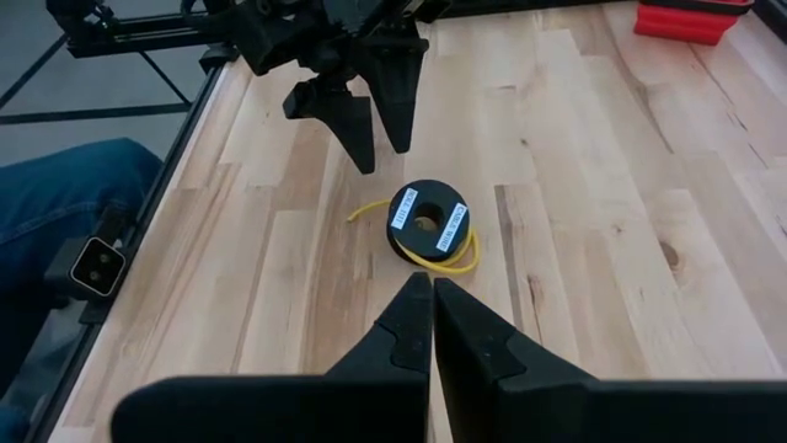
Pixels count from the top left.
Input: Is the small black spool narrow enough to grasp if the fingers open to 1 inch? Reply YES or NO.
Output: NO
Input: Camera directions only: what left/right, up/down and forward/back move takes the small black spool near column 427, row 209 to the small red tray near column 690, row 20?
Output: 12.7 inches right, 9.1 inches up, 5.0 inches forward
